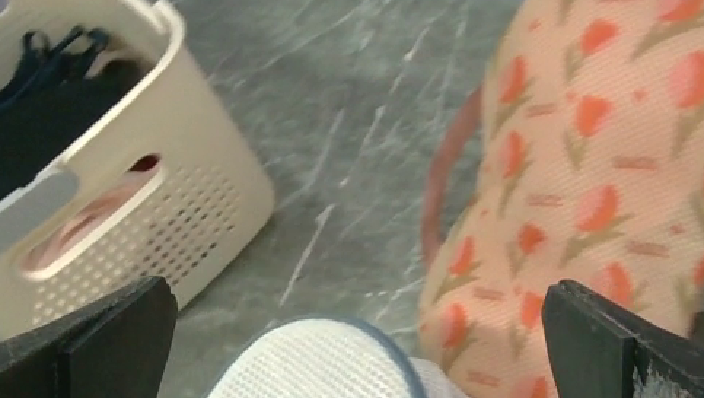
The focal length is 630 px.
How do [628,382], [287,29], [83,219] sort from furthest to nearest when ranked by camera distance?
1. [287,29]
2. [83,219]
3. [628,382]

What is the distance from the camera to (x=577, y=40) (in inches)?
14.07

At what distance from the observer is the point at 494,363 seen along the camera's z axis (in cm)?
38.5

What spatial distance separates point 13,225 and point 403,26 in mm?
426

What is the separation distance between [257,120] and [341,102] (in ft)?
0.299

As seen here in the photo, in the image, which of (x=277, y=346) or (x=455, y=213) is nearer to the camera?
(x=277, y=346)

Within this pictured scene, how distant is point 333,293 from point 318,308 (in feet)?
0.054

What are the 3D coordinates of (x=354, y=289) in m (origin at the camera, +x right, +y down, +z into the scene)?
(0.003, 0.072, 0.500)

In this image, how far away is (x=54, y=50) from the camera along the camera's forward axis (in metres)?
0.677

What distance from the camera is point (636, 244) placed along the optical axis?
334 mm

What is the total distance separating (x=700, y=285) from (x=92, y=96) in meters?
0.529

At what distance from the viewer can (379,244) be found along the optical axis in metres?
0.517

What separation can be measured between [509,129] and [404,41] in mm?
288

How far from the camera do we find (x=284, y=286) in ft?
1.719

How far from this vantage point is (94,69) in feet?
2.131

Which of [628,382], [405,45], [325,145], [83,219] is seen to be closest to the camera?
[628,382]

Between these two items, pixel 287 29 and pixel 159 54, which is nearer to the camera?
pixel 159 54

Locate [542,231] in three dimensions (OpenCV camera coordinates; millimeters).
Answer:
(112, 19, 365)

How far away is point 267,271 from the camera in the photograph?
53.8cm

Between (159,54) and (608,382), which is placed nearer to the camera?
(608,382)

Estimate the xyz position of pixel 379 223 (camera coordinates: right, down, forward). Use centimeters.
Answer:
(2.4, 2.1, 52.9)

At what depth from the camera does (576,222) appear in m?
0.351

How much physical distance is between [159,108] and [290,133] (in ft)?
0.706
